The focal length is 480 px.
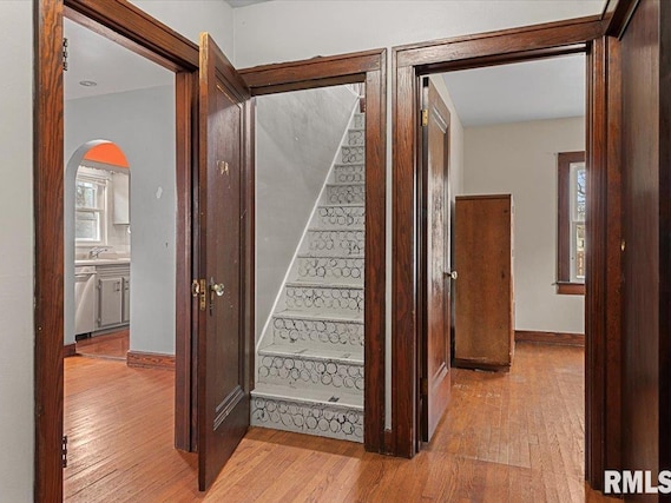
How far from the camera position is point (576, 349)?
533 centimetres

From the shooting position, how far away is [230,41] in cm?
289

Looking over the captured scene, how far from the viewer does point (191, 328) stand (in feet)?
8.55

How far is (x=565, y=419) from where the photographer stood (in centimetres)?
315

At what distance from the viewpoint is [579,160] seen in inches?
219

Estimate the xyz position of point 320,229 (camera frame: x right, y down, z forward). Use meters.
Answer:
(-0.13, -0.19, 4.12)

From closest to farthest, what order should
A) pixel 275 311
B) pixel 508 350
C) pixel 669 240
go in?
1. pixel 669 240
2. pixel 275 311
3. pixel 508 350

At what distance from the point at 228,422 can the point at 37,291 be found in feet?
4.17

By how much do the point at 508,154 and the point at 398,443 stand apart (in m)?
4.31

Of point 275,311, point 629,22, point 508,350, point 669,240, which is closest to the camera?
point 669,240

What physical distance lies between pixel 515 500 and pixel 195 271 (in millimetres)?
1903

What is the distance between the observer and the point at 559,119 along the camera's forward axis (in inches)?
222

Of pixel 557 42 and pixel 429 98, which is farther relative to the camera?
pixel 429 98

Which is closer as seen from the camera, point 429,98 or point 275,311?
point 429,98

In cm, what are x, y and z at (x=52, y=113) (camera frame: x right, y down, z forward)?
(-99, -48, 166)

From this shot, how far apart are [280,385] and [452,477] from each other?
1213 millimetres

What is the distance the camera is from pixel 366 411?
8.57 feet

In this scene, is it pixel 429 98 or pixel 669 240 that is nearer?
pixel 669 240

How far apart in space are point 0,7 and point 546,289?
564 centimetres

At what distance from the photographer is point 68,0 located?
1720mm

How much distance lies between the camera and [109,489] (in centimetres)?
220

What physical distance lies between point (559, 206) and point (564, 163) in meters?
0.50

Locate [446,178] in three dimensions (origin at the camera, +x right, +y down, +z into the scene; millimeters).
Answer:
(769, -508, 3373)
